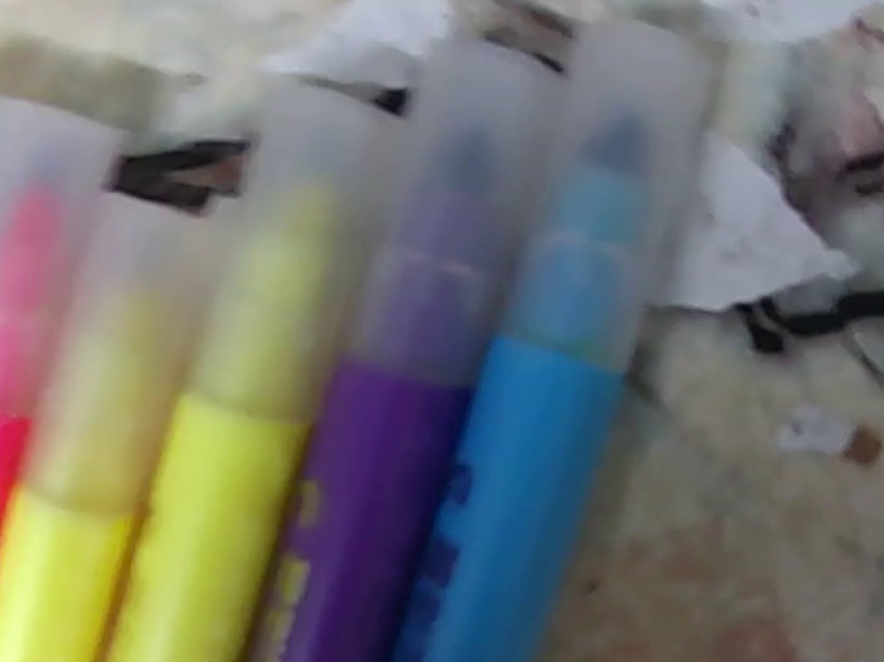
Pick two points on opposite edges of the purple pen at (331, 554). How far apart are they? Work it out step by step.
Real span ≈ 1.4 cm
Edge pixels: (281, 539), (410, 578)
Apparent span = sqrt((410 - 281)^2 + (578 - 539)^2) = 135 px
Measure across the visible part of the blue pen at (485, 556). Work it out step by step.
Real span ≈ 1.4 cm
Edge pixels: (430, 539), (560, 581)
Apparent span = sqrt((560 - 430)^2 + (581 - 539)^2) = 137 px
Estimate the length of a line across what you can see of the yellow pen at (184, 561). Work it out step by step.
Real span ≈ 1.4 cm
Edge pixels: (137, 547), (259, 584)
Apparent span = sqrt((259 - 137)^2 + (584 - 547)^2) = 127 px
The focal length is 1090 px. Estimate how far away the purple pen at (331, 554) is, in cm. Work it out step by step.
Distance = focal length * real span / apparent span = 1090 * 1.4 / 135 = 11.3 cm
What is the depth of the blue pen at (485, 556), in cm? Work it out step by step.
Distance = focal length * real span / apparent span = 1090 * 1.4 / 137 = 11.1 cm
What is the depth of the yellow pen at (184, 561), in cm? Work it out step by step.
Distance = focal length * real span / apparent span = 1090 * 1.4 / 127 = 12.0 cm
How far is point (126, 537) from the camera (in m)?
0.122
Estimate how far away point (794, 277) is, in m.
0.112
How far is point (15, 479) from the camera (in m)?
0.123
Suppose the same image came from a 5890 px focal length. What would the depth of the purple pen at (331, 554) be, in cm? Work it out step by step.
Distance = focal length * real span / apparent span = 5890 * 1.4 / 135 = 61.1 cm
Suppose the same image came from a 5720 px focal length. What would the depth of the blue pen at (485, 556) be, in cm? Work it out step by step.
Distance = focal length * real span / apparent span = 5720 * 1.4 / 137 = 58.5 cm
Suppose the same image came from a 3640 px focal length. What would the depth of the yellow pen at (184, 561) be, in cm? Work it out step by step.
Distance = focal length * real span / apparent span = 3640 * 1.4 / 127 = 40.1 cm
